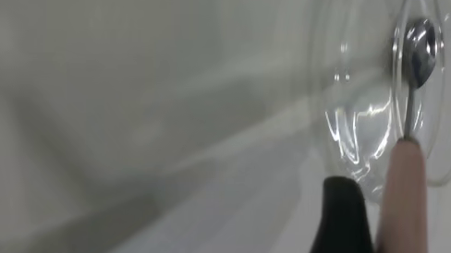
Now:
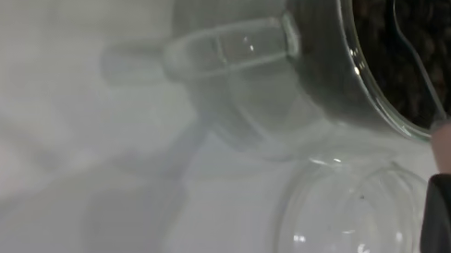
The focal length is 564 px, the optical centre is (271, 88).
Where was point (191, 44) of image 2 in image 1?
out of view
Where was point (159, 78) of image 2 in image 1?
out of view
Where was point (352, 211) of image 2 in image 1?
[378, 28]
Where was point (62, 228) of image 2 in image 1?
out of view
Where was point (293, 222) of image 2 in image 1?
[326, 23]
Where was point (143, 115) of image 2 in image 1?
out of view
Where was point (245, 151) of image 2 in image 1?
out of view
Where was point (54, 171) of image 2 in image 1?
out of view
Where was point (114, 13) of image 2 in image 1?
out of view
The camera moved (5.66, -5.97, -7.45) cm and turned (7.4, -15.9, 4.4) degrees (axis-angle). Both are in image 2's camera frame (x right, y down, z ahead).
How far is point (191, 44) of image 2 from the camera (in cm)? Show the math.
Match in image 1: out of view, so can't triangulate
Estimated depth ~ 22.7 cm
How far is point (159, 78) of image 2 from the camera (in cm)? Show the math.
Match in image 1: out of view, so can't triangulate
Estimated depth ~ 21.7 cm
